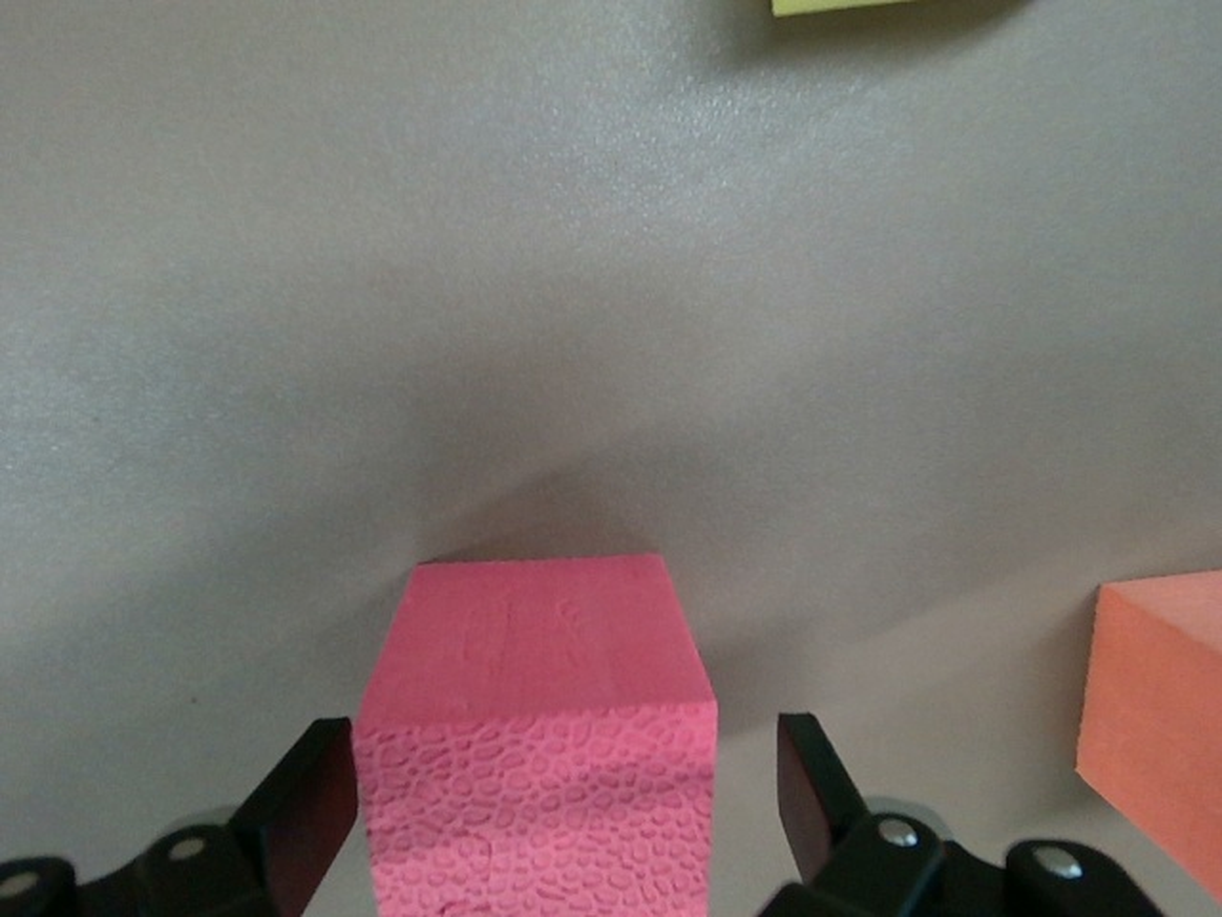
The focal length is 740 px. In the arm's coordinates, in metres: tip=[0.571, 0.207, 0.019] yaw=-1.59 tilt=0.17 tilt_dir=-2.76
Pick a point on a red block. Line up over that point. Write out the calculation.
Red block: pixel (541, 753)
Going straight down, the gripper lands at: (567, 730)
Offset right in the image ≈ -0.004 m
Offset up in the image ≈ 0.023 m, ignoring height (the point only appears below the landing spot because of the viewpoint)
Image right, in the arm's axes = (cos(yaw), sin(yaw)) = (cos(-1.59), sin(-1.59)) = (-0.019, -1.000)
Image up, in the arm's axes = (-sin(yaw), cos(yaw)) = (1.000, -0.019)
Move = offset right × image right + offset up × image up = -0.004 × (-0.019, -1.000) + 0.023 × (1.000, -0.019) = (0.023, 0.004) m
Target = tip + move = (0.571, 0.207) + (0.023, 0.004) = (0.594, 0.211) m
Distance to move = √(0.023² + 0.004²) = 0.023 m
Already lined up (within 0.02 m)? 0.023 ≥ 0.02, so no
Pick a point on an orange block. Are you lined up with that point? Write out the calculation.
Orange block: pixel (1161, 719)
Going straight down, the gripper lands at: (567, 730)
Offset right in the image ≈ 0.146 m
Offset up in the image ≈ -0.009 m
Image right, in the arm's axes = (cos(yaw), sin(yaw)) = (cos(-1.59), sin(-1.59)) = (-0.019, -1.000)
Image up, in the arm's axes = (-sin(yaw), cos(yaw)) = (1.000, -0.019)
Move = offset right × image right + offset up × image up = 0.146 × (-0.019, -1.000) + (-0.009) × (1.000, -0.019) = (-0.012, -0.146) m
Target = tip + move = (0.571, 0.207) + (-0.012, -0.146) = (0.559, 0.061) m
Distance to move = √((-0.012)² + (-0.146)²) = 0.146 m
Lined up (within 0.02 m)? 0.146 ≥ 0.02, so no
